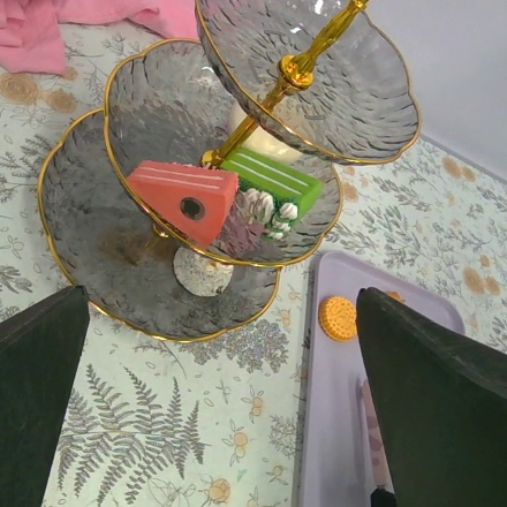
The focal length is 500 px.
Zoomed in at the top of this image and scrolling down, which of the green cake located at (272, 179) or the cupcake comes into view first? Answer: the green cake
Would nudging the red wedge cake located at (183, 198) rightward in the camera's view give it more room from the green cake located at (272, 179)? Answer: no
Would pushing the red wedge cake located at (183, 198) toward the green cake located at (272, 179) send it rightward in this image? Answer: yes
